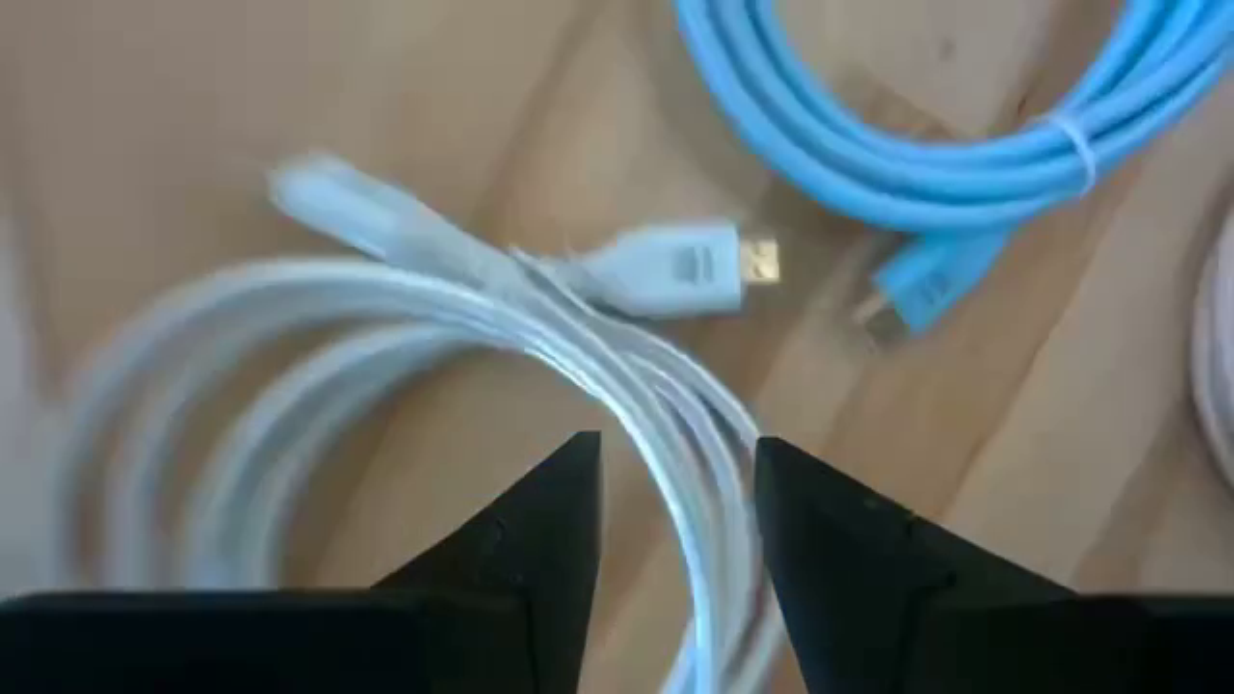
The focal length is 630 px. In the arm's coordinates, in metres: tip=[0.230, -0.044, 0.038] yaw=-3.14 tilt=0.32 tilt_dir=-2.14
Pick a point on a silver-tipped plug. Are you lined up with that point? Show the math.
Silver-tipped plug: at (673, 270)
Spot straight below the gripper: (654, 436)
Gap right in the image ≈ 0.005 m
Gap up in the image ≈ 0.034 m
Image right, in the arm's axes = (cos(yaw), sin(yaw)) = (cos(-3.14), sin(-3.14)) = (-1.000, -0.002)
Image up, in the arm's axes = (-sin(yaw), cos(yaw)) = (0.002, -1.000)
Move = gap right × image right + gap up × image up = 0.005 × (-1.000, -0.002) + 0.034 × (0.002, -1.000) = (-0.005, -0.034) m
New position = tip + move = (0.230, -0.044) + (-0.005, -0.034) = (0.225, -0.078) m
Length of the move = √((-0.005)² + (-0.034)²) = 0.034 m
Lined up (within 0.02 m)? 0.034 ≥ 0.02, so no
